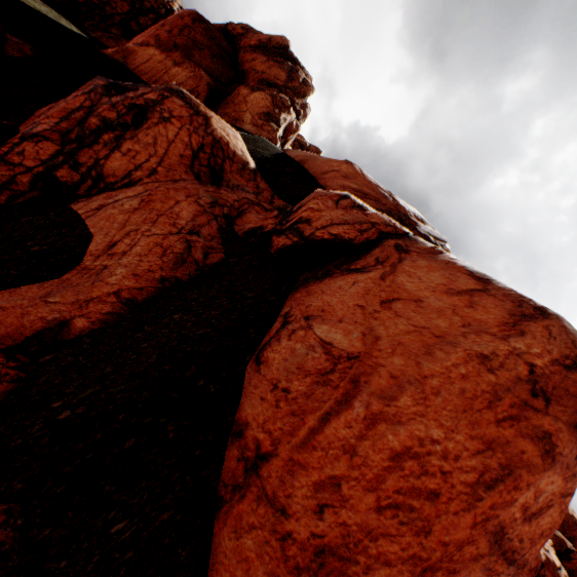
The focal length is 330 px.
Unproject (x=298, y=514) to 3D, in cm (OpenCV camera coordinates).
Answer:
(9, 212, 301)

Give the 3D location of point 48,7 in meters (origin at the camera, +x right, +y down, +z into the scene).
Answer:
(-17.38, -20.35, 24.76)

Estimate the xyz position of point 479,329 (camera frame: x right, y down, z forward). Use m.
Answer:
(2.15, 0.46, 3.64)

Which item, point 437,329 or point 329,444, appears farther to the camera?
point 437,329

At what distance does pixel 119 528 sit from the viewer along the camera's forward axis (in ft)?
10.5

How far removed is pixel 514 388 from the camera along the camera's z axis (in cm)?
320

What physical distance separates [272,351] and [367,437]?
162 cm

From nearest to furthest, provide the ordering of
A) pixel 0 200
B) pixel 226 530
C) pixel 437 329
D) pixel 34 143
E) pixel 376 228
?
pixel 226 530, pixel 437 329, pixel 376 228, pixel 0 200, pixel 34 143

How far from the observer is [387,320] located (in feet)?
13.1

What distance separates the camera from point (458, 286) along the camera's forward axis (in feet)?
14.0

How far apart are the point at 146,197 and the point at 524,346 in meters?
6.29

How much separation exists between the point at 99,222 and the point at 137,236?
97cm

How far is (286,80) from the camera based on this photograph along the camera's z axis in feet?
66.9

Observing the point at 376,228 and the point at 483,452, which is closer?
the point at 483,452

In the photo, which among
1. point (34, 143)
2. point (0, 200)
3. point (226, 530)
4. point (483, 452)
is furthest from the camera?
point (34, 143)

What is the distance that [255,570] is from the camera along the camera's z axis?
2.92m

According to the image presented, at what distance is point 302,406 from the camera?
355 centimetres

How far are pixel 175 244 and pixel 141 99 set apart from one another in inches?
163

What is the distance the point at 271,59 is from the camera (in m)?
21.0

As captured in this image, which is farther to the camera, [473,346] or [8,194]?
[8,194]

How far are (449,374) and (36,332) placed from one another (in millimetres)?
4964

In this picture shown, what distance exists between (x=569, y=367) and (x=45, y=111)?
12075 millimetres

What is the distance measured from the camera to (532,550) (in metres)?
3.52
